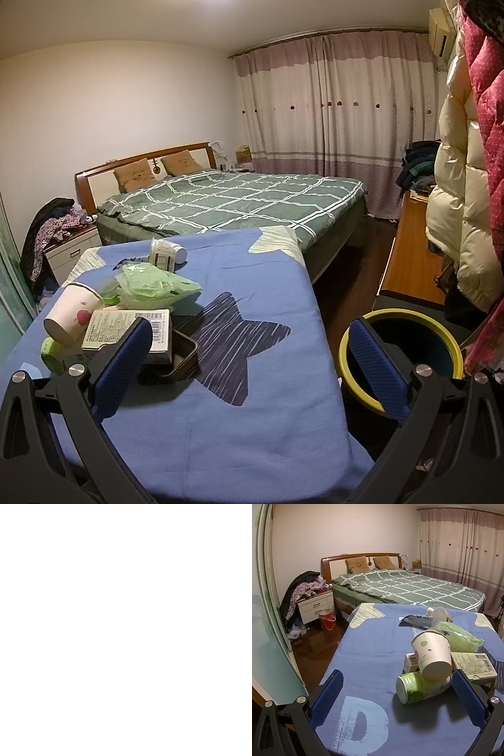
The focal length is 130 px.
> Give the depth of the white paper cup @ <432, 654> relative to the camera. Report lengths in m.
0.200 m
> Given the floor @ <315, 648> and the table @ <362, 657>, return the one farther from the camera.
The floor
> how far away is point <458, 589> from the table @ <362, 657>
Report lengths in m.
1.897 m
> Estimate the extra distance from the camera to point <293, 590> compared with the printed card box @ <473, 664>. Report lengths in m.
1.418 m
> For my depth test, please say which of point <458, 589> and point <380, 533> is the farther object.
Point <380, 533>
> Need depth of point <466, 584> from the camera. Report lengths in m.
2.428 m
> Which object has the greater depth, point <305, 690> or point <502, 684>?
Point <305, 690>
